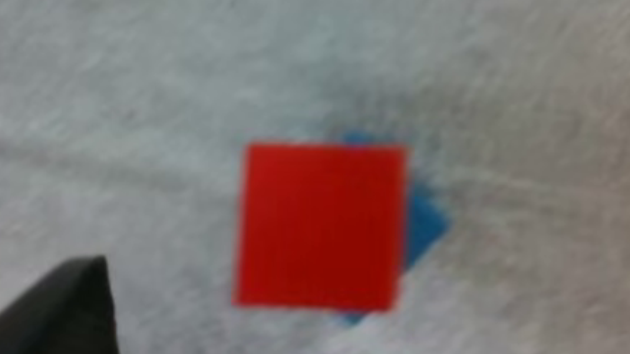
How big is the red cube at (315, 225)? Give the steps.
True size ≈ 4.0 cm
Opposite edges: (241, 221), (404, 230)
Apparent size = √((404 - 241)² + (230 - 221)²) = 163 px
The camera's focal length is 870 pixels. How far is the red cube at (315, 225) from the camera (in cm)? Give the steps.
Distance from the camera = focal length · true size / apparent size = 870 · 4.0 / 163 = 21.3 cm
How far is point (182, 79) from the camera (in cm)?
28.6
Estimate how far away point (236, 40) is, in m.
0.284
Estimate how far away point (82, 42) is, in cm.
29.0
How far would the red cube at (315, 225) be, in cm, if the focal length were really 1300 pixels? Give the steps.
Distance from the camera = focal length · true size / apparent size = 1300 · 4.0 / 163 = 31.9 cm
